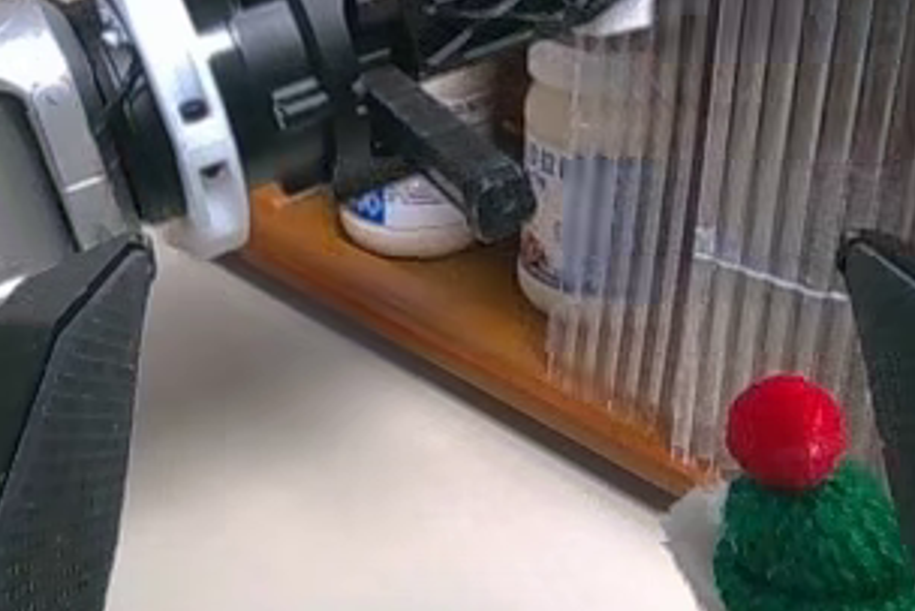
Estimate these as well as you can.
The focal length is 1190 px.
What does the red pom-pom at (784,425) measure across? 14 millimetres
